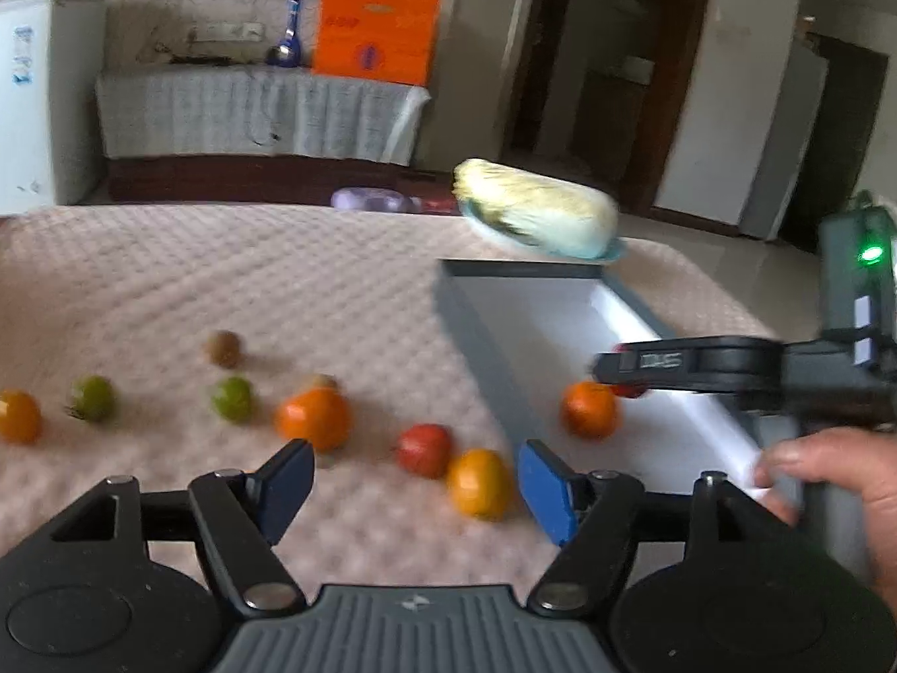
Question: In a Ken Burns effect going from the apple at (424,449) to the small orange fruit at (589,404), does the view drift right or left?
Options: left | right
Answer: right

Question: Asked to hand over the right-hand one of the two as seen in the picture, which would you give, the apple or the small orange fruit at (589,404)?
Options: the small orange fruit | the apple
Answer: the small orange fruit

